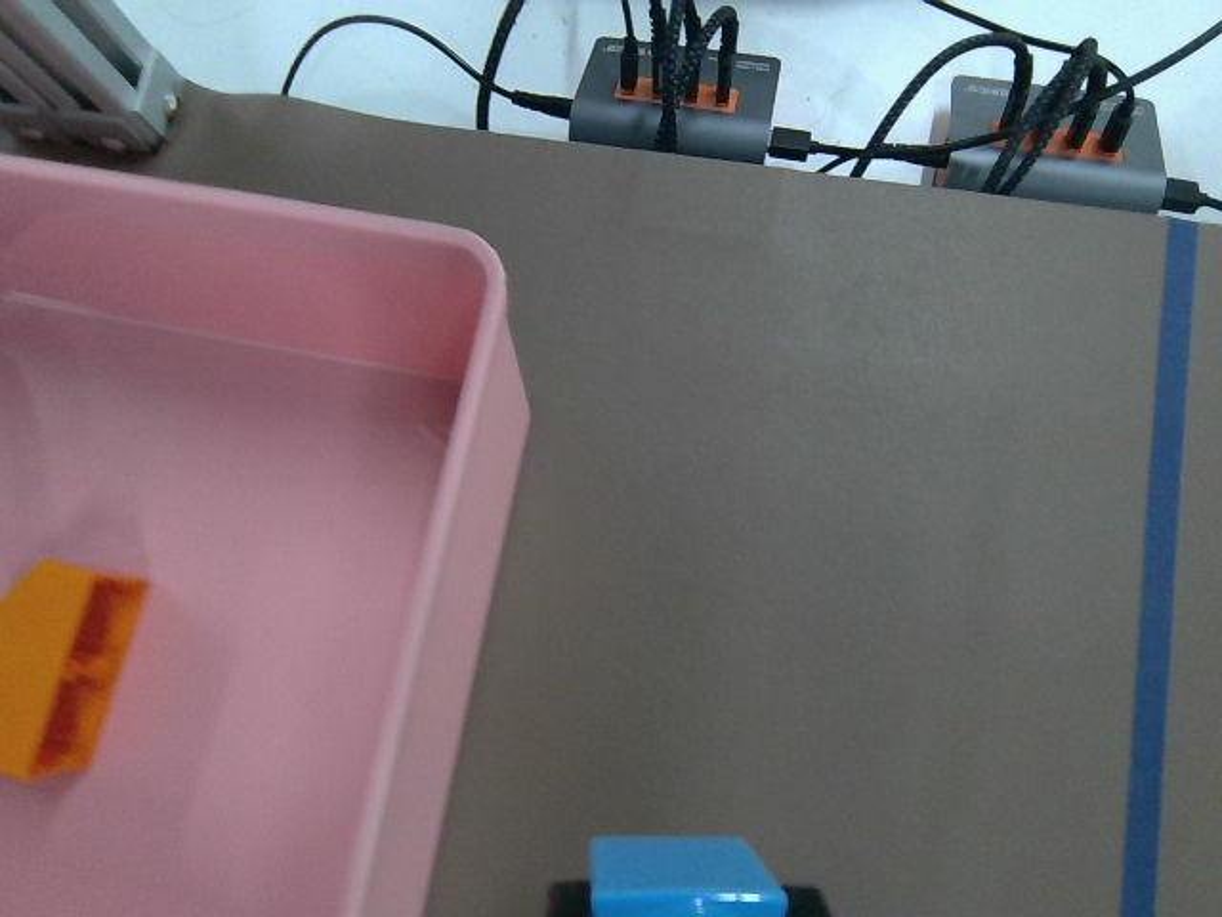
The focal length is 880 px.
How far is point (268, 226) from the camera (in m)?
0.228
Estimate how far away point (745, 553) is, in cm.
29.4
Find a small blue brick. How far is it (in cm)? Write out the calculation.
Pixel: (684, 881)
Edges: (590, 876), (772, 876)
Size in pixels = 772 - 590 = 182 px
Real size ≈ 3.0 cm
Depth = focal length · real size / size in pixels = 880 · 3.0 / 182 = 14.5 cm
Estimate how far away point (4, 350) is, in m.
0.326
